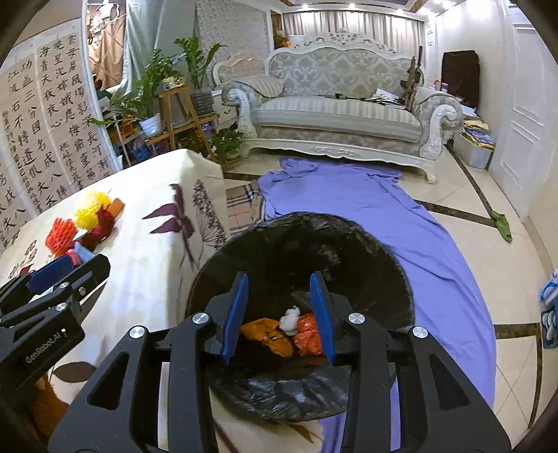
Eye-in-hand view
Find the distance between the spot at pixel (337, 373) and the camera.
Roughly 18 cm
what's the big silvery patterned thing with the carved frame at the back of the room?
an ornate sofa
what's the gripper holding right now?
nothing, it's empty
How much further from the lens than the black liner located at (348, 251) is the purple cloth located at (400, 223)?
Roughly 75 cm
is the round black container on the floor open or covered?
it's open at the top, with a few things inside.
